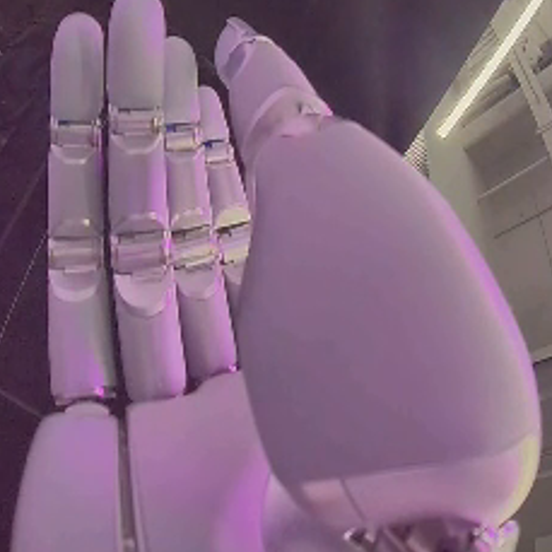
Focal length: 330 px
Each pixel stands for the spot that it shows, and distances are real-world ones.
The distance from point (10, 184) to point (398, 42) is one hundred fourteen centimetres.
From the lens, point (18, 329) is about fifty-eight centimetres away.
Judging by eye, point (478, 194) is two hundred thirty-five centimetres from the camera.
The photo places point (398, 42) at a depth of eighty-nine centimetres.
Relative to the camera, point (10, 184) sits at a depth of fifty-five centimetres.
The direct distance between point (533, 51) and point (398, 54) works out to two hundred twenty-one centimetres.
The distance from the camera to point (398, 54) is ninety-two centimetres.
